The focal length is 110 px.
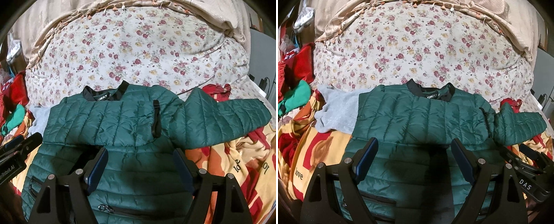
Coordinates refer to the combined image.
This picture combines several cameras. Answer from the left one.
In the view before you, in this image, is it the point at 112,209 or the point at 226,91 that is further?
the point at 226,91

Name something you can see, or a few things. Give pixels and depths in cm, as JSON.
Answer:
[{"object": "floral quilt", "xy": [138, 51], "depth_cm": 36.8}]

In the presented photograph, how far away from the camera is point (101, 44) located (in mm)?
351

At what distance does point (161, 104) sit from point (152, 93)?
51 millimetres

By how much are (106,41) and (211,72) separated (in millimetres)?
469

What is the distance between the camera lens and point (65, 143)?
0.806 ft

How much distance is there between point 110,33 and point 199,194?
1.755 ft

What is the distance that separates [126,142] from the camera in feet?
0.794

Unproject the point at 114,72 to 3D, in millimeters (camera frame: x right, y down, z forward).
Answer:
(-97, -201, 385)

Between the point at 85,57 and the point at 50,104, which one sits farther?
the point at 50,104

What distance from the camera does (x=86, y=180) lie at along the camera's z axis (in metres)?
0.059

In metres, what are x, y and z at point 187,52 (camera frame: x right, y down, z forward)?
(0.217, -0.308, 0.361)

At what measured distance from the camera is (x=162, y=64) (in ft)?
1.250

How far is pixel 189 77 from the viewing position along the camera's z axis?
14.47 inches

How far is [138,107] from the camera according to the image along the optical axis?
29.5 cm

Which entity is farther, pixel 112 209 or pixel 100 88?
pixel 100 88

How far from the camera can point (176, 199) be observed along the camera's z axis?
14.2cm

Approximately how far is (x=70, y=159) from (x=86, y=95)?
0.774 feet
